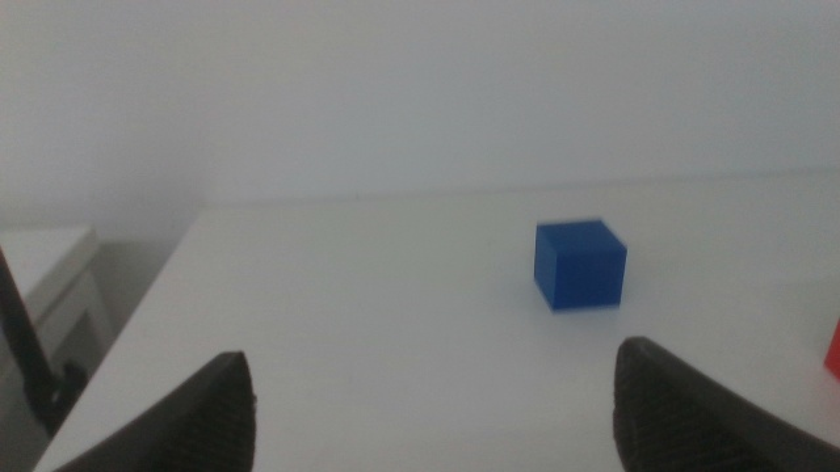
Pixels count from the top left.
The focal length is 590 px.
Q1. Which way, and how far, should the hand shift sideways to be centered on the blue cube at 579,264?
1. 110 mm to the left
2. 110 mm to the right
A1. 2

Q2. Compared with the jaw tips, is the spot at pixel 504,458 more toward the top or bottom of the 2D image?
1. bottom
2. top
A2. 1

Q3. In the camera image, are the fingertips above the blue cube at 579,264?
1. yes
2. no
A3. 2

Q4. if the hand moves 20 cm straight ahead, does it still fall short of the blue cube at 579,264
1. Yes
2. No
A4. 1

